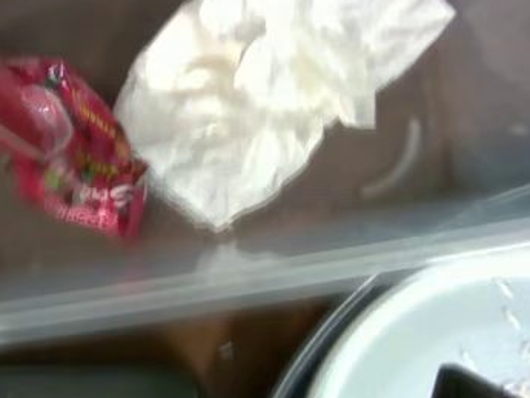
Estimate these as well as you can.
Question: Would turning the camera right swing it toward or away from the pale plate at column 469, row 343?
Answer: toward

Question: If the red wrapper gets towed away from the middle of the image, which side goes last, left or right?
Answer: right

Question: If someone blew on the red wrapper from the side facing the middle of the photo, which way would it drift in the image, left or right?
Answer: left

